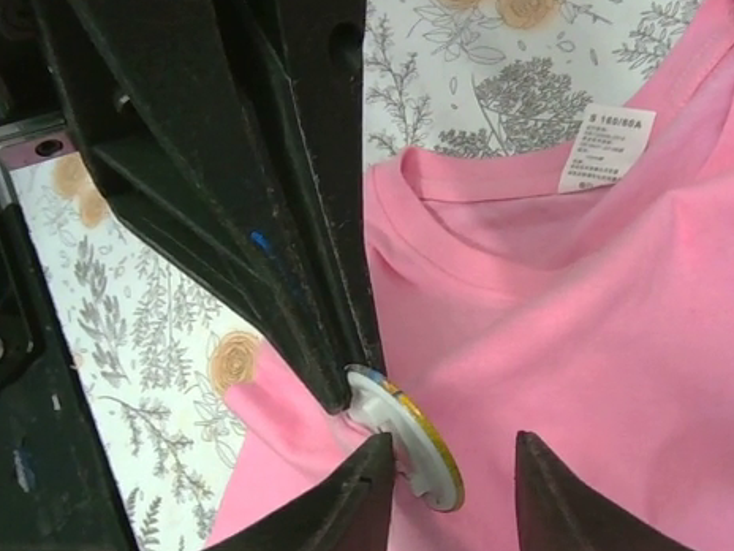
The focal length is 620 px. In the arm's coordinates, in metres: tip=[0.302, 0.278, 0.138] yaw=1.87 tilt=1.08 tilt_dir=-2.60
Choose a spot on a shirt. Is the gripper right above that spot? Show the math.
Shirt: at (712, 296)
Going straight down, the gripper lands at: (453, 446)
Error right in the image ≈ 0.056 m
Error up in the image ≈ 0.060 m
Image right, in the arm's axes = (cos(yaw), sin(yaw)) = (cos(1.87), sin(1.87)) = (-0.295, 0.956)
Image up, in the arm's axes = (-sin(yaw), cos(yaw)) = (-0.956, -0.295)
Move = error right × image right + error up × image up = 0.056 × (-0.295, 0.956) + 0.060 × (-0.956, -0.295) = (-0.074, 0.036) m
Target = tip + move = (0.302, 0.278) + (-0.074, 0.036) = (0.228, 0.314) m
Length of the move = √((-0.074)² + 0.036²) = 0.082 m
Lined up (within 0.02 m)? 0.082 ≥ 0.02, so no
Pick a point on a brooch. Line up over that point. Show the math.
Brooch: at (413, 436)
Going straight down, the gripper lands at: (453, 446)
Error right in the image ≈ -0.007 m
Error up in the image ≈ 0.002 m
Image right, in the arm's axes = (cos(yaw), sin(yaw)) = (cos(1.87), sin(1.87)) = (-0.295, 0.956)
Image up, in the arm's axes = (-sin(yaw), cos(yaw)) = (-0.956, -0.295)
Move = error right × image right + error up × image up = -0.007 × (-0.295, 0.956) + 0.002 × (-0.956, -0.295) = (0.000, -0.007) m
Target = tip + move = (0.302, 0.278) + (0.000, -0.007) = (0.302, 0.271) m
Length of the move = √(0.000² + (-0.007)²) = 0.007 m
Lined up to begin with (within 0.02 m)? 0.007 < 0.02, so yes
